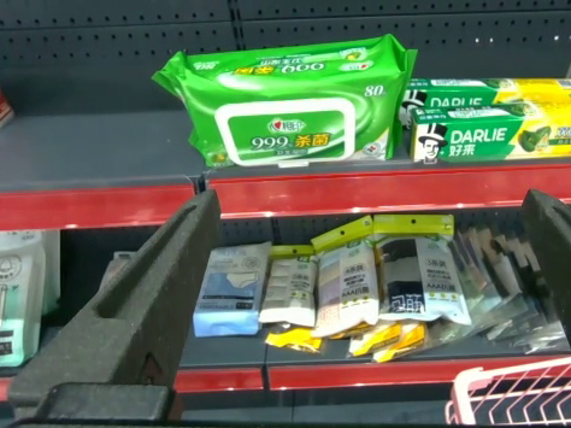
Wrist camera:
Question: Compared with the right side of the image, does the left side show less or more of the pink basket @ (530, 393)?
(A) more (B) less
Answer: B

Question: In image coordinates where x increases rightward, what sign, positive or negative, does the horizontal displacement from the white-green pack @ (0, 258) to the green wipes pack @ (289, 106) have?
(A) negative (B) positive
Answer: B

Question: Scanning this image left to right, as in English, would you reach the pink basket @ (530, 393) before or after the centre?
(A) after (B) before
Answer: A

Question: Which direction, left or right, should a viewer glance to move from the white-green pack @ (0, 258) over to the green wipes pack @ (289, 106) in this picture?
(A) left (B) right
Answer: B

